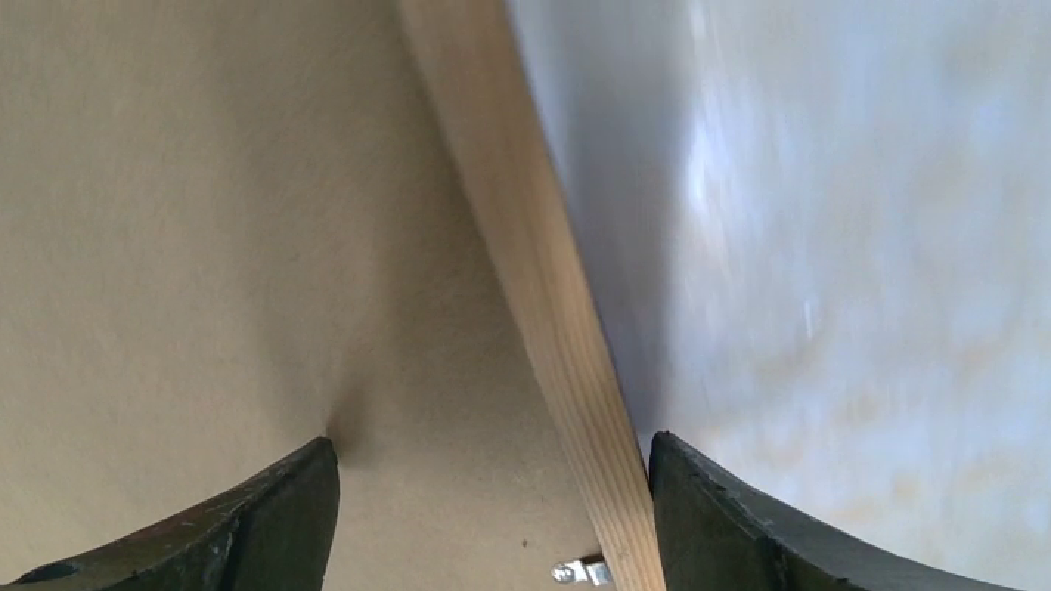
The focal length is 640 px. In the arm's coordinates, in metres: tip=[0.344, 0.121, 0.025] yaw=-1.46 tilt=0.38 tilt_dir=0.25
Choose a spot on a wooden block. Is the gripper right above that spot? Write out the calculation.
Wooden block: pixel (458, 28)
Where the gripper would land: (492, 439)
Gap right in the image ≈ -0.007 m
Gap up in the image ≈ 0.086 m
Image right, in the arm's axes = (cos(yaw), sin(yaw)) = (cos(-1.46), sin(-1.46)) = (0.111, -0.994)
Image up, in the arm's axes = (-sin(yaw), cos(yaw)) = (0.994, 0.111)
Move = gap right × image right + gap up × image up = -0.007 × (0.111, -0.994) + 0.086 × (0.994, 0.111) = (0.085, 0.017) m
Goal = tip + move = (0.344, 0.121) + (0.085, 0.017) = (0.429, 0.138) m
Length of the move = √(0.085² + 0.017²) = 0.087 m
Lined up (within 0.02 m)? 0.087 ≥ 0.02, so no
